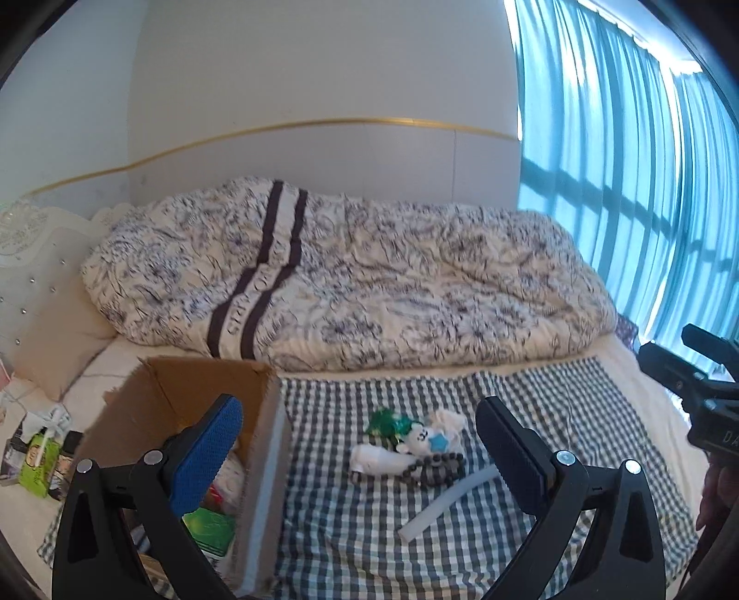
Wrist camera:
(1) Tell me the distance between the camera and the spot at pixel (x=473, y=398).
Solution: 451 mm
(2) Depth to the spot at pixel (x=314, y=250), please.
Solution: 834 mm
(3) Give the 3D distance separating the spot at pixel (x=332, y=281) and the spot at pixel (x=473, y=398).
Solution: 464 mm
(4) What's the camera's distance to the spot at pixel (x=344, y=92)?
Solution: 929 mm
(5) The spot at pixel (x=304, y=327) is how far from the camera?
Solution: 568 mm
